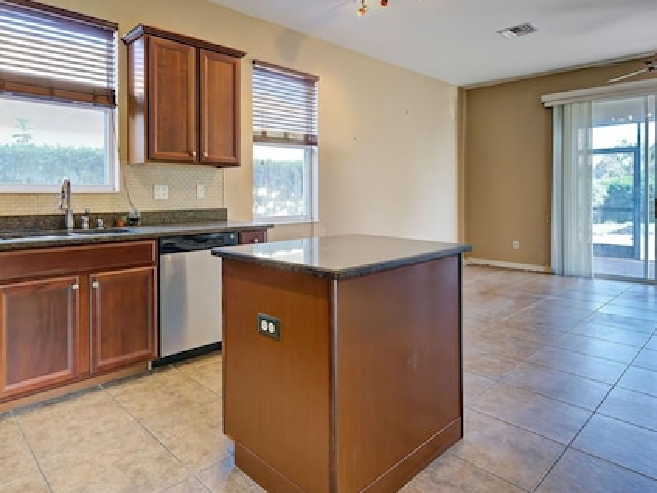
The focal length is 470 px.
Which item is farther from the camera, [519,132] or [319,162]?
[519,132]

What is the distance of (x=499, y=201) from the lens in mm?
7590

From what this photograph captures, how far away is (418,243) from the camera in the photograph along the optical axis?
2.30m

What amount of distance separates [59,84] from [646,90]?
654cm

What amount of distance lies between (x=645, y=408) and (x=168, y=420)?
2.59 m

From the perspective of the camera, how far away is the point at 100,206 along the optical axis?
318 cm

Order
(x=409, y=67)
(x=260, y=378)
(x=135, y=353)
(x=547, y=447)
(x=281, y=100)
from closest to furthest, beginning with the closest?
(x=260, y=378) → (x=547, y=447) → (x=135, y=353) → (x=281, y=100) → (x=409, y=67)

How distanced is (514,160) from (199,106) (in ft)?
17.8

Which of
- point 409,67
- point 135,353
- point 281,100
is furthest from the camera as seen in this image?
point 409,67

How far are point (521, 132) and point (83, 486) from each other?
7215 millimetres

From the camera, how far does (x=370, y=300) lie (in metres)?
1.75

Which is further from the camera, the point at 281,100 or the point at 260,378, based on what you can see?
the point at 281,100

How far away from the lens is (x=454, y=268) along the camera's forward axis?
228cm

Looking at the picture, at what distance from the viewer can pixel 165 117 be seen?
10.5ft

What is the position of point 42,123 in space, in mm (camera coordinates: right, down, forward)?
(-1951, -840, 2956)

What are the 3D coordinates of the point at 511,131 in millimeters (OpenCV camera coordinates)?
(2647, -1690, 7412)

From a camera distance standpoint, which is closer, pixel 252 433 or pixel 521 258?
pixel 252 433

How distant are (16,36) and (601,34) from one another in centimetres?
565

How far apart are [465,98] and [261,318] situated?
6933mm

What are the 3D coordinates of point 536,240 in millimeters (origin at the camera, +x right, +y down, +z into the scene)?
(2967, -78, 7296)

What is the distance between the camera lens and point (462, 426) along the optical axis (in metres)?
2.38

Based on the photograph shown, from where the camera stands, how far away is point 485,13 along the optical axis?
467cm

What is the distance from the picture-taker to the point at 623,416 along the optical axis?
2.68m
